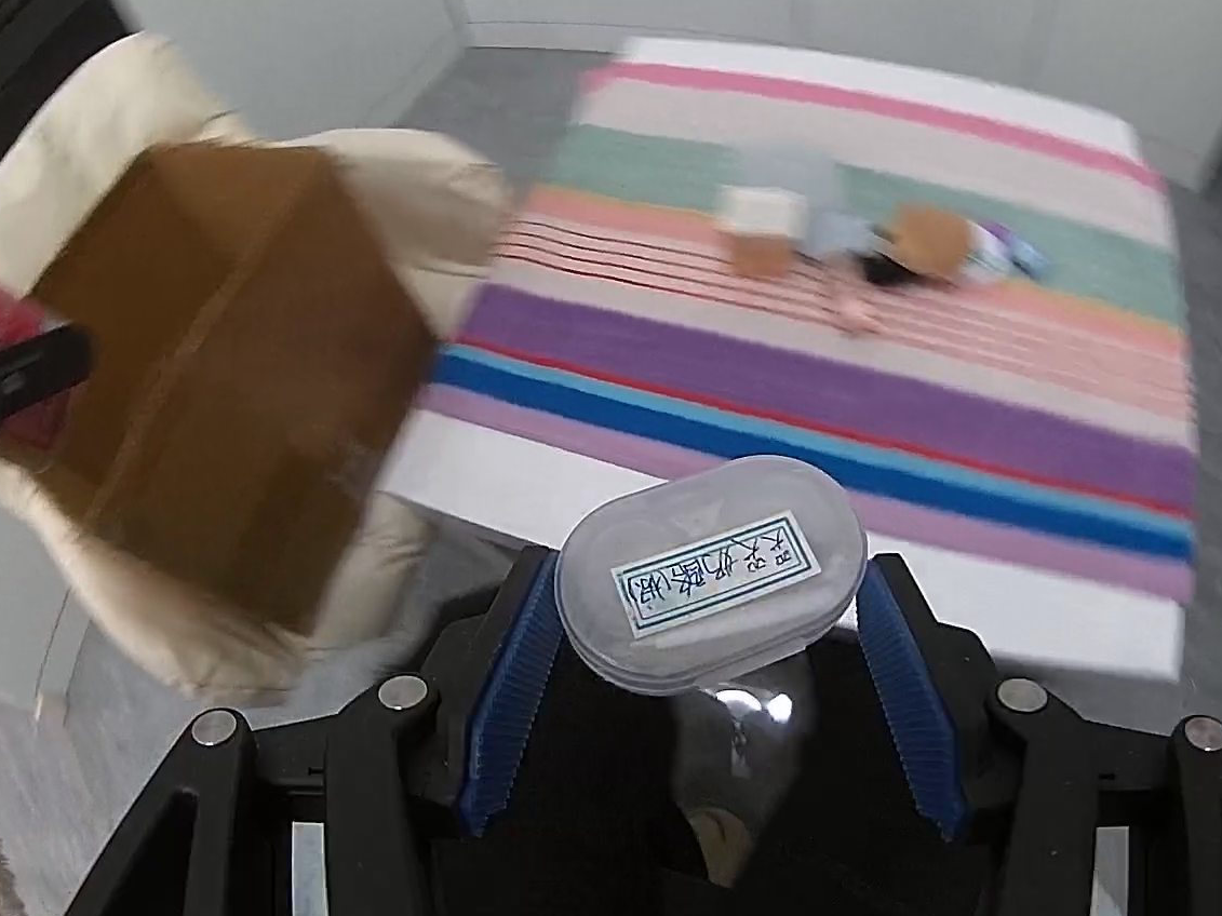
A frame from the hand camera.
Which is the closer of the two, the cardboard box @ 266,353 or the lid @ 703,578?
lid

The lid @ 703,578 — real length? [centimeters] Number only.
5.7

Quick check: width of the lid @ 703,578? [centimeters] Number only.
3.7

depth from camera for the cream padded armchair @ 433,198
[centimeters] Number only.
52.2

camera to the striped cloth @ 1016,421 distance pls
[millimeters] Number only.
414

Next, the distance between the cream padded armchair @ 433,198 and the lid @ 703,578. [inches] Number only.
20.2

